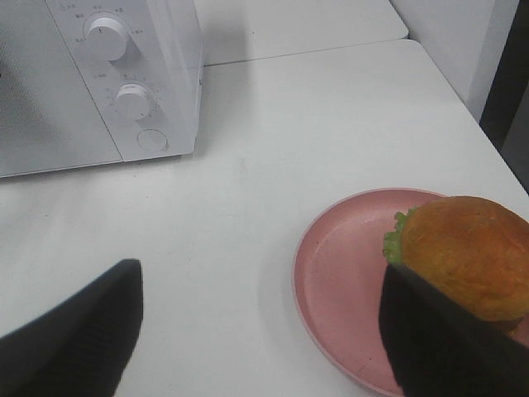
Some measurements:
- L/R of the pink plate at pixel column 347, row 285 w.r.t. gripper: right
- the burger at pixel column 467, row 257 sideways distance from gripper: 13 cm right
